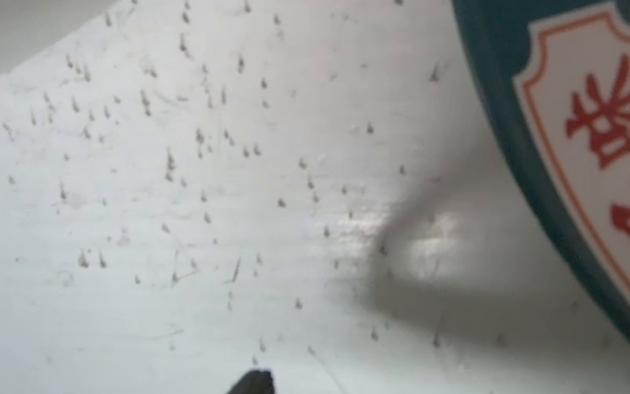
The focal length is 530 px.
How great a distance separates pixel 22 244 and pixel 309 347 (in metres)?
0.089

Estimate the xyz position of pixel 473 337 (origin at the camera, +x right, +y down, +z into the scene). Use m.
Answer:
(0.031, 0.025, 0.104)

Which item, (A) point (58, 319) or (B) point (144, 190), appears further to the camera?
(A) point (58, 319)

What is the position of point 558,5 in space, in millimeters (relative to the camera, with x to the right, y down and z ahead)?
(35, -26, 68)

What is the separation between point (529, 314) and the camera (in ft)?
0.316

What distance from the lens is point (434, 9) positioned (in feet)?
0.278

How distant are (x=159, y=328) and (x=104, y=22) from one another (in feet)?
0.234

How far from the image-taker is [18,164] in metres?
0.162

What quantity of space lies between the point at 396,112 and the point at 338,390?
63 millimetres

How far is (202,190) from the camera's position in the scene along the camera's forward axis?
0.131 m

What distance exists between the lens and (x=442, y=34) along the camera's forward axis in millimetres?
86

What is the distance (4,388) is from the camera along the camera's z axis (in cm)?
20.2

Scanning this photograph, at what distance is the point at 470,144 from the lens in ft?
0.296

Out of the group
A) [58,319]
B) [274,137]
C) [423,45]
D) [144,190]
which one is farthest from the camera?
[58,319]

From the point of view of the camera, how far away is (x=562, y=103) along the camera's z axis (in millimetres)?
71

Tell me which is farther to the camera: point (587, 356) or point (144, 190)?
point (144, 190)

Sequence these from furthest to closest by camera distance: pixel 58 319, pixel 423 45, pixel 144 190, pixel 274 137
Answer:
pixel 58 319
pixel 144 190
pixel 274 137
pixel 423 45

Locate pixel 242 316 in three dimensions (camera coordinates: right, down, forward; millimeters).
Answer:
(-14, 24, 138)

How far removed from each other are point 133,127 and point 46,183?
36 millimetres

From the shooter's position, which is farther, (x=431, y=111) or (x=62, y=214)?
(x=62, y=214)

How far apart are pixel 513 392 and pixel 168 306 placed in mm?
86

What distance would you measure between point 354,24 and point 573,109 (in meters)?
0.042

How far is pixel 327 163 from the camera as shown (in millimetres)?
109
